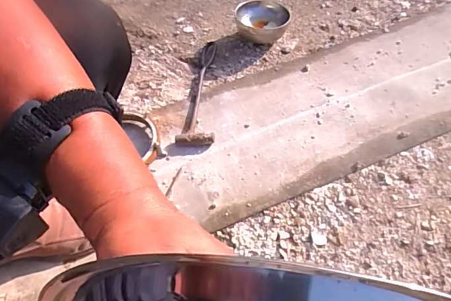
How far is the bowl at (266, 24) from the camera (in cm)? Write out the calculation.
Endpoints: (234, 17), (291, 17)
Actual size ≈ 13.7 cm
Size in the image = 291 − 234 = 57 px
Focal length ≈ 370 px
Depth = focal length × actual size / size in the image = 370 × 13.7 / 57 = 88.9 cm
